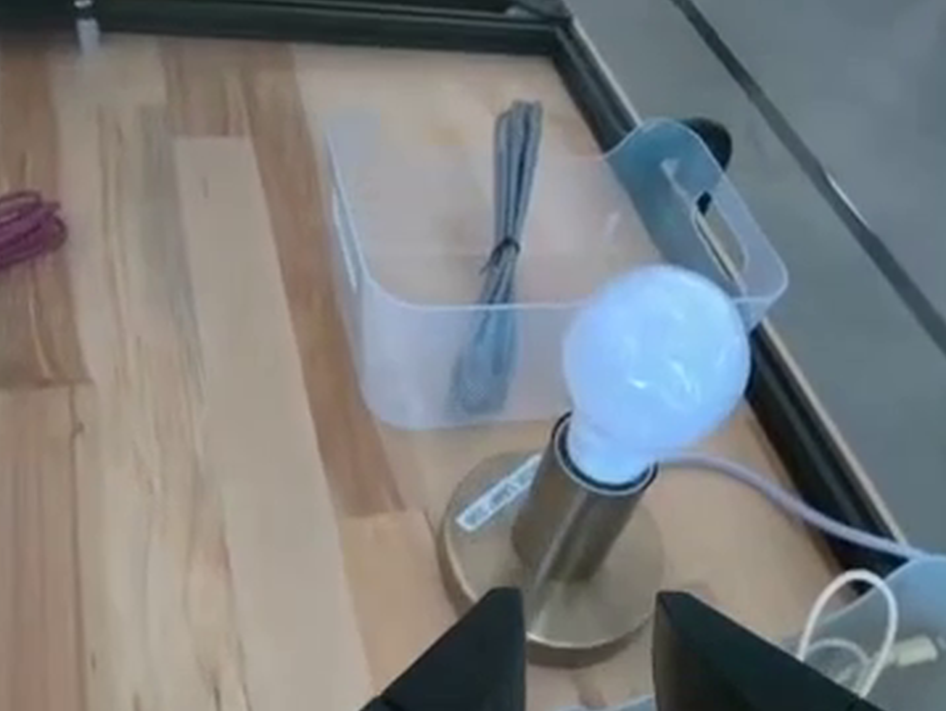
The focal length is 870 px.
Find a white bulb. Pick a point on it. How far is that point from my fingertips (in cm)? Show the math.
Where the fingertips would meet: pixel (592, 624), depth: about 10.9 cm
White bulb: pixel (656, 339), depth: about 24.8 cm
Ahead = object depth - fingertip depth = 24.8 - 10.9 = 13.9 cm
Right of the fingertips: about 3.2 cm
Down from the fingertips: about -5.8 cm
Distance = sqrt(ahead^2 + right^2 + down^2) = sqrt(13.9^2 + 3.2^2 + (-5.8)^2) = 15.4 cm
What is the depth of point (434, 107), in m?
0.55
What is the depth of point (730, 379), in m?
0.26
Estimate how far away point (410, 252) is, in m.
0.46
